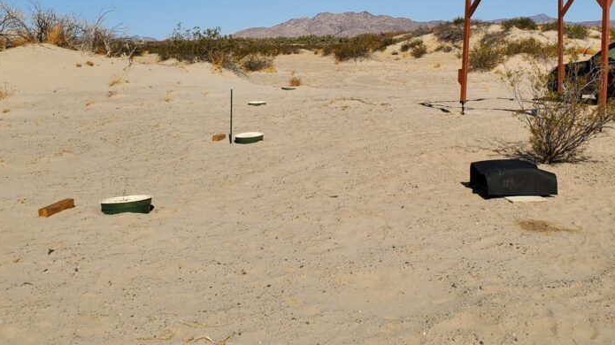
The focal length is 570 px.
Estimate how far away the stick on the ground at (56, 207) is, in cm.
586.7
